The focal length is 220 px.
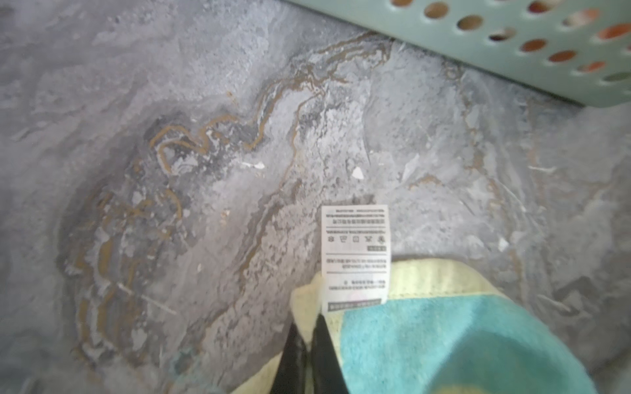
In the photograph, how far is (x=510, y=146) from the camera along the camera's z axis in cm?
11.7

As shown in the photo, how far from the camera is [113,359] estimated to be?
93 mm

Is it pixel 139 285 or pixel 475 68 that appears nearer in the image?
pixel 139 285

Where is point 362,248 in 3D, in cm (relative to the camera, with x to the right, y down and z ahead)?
(2.5, 2.0, 10.2)

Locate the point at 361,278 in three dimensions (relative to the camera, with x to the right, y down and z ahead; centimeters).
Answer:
(2.4, 3.3, 10.1)

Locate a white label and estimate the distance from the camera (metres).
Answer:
(355, 252), 0.102 metres

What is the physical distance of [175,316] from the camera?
9.6 centimetres

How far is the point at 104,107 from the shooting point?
0.304 feet

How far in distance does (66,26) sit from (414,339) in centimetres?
19.8

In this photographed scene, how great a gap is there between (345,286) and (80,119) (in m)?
0.13

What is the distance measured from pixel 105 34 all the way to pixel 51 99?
1.30 inches

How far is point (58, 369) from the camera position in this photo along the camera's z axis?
0.296ft

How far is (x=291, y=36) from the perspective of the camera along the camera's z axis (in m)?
0.10

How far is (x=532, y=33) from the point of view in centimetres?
8.5

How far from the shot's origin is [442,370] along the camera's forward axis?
0.10 metres

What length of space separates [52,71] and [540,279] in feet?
0.82
